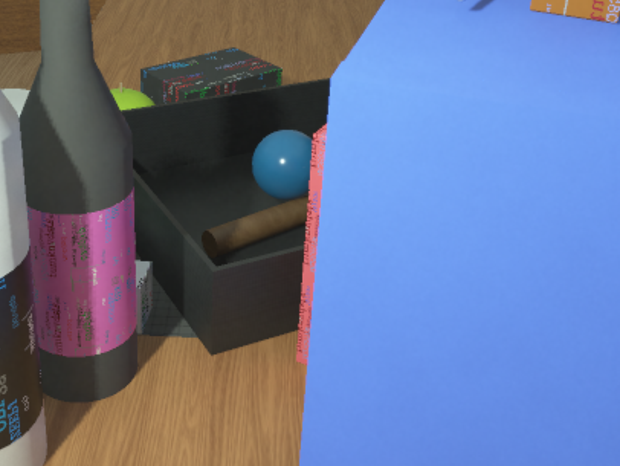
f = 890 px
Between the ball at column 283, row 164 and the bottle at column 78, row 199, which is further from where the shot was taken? The ball is the more distant one.
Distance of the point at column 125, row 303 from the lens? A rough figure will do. I'd estimate 60 cm.
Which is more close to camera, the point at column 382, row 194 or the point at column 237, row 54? The point at column 382, row 194 is closer.
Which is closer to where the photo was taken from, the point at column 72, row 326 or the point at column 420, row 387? Looks like the point at column 420, row 387.
